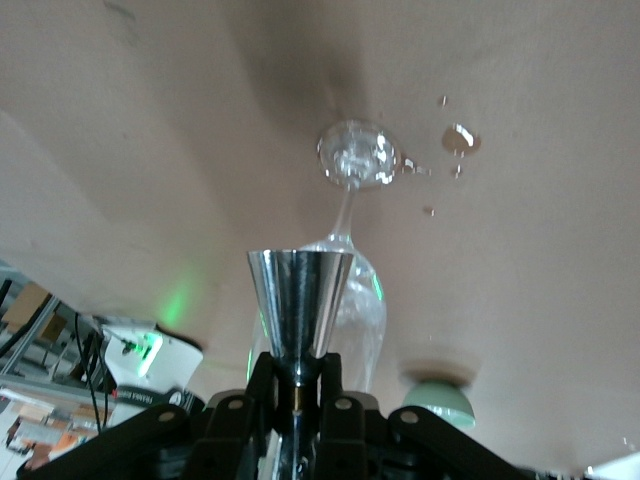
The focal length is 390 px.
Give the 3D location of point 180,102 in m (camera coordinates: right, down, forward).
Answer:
(-0.112, -0.112, 0.304)

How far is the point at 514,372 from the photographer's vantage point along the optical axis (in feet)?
2.00

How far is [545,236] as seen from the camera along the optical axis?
345 mm

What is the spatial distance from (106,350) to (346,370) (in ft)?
2.53

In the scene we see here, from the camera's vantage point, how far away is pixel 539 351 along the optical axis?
530 millimetres

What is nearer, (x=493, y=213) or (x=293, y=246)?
(x=493, y=213)

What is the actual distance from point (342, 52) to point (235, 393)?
0.696ft

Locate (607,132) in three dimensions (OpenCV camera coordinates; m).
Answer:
(0.187, -0.074, 0.253)

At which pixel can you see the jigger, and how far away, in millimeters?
(300, 295), 133 millimeters

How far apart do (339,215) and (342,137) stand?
96 millimetres

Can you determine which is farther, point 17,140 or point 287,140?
point 17,140

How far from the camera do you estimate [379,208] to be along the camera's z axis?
35.9 centimetres

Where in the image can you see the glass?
(354,158)

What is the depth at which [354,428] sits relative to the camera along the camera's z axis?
4.13 inches

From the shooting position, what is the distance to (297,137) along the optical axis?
0.31 m

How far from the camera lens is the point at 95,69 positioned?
29.4 cm

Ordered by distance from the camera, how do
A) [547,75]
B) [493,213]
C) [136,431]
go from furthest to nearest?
[493,213]
[547,75]
[136,431]

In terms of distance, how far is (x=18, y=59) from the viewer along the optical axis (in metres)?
0.30

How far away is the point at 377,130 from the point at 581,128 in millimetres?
135
